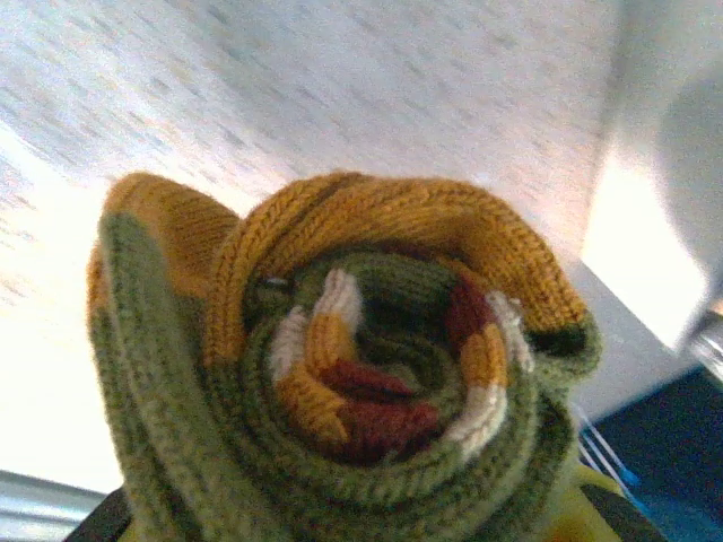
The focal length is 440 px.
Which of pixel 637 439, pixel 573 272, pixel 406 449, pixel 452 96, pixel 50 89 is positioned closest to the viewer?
pixel 406 449

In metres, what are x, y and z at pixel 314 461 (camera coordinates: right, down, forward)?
(-0.006, 0.024, 0.055)

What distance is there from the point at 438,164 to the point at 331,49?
2.83 inches

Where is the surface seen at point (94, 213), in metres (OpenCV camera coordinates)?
(-0.091, -0.019, 0.148)

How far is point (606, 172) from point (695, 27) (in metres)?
0.088

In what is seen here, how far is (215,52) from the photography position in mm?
127

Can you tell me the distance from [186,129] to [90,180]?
0.114 ft

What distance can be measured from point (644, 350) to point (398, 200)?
1.946 ft

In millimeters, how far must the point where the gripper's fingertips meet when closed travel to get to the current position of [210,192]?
107

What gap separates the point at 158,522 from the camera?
0.050 m

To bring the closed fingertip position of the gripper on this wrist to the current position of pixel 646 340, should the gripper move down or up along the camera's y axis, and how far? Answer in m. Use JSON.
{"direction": "down", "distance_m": 0.047}

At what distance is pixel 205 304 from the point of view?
6.8 centimetres

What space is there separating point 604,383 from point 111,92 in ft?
2.078

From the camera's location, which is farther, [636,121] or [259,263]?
[636,121]

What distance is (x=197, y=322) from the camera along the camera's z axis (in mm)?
65

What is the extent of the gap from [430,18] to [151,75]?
90mm

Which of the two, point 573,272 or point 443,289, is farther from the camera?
point 573,272

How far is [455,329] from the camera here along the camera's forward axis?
0.222 ft

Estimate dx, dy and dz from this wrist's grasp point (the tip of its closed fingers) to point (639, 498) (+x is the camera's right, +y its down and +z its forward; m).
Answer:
(0.445, 0.331, 0.604)

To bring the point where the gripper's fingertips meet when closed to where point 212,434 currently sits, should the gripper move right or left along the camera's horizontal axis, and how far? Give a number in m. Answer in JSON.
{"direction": "left", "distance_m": 0.019}

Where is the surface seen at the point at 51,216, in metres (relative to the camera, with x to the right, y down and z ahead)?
(-0.102, -0.018, 0.143)

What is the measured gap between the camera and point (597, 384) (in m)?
0.567

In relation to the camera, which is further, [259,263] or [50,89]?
[50,89]

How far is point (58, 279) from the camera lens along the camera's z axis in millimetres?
160

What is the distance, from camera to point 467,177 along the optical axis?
0.204m

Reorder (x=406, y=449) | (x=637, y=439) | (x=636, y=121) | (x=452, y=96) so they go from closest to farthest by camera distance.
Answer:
1. (x=406, y=449)
2. (x=452, y=96)
3. (x=636, y=121)
4. (x=637, y=439)

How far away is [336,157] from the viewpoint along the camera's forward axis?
6.65 inches
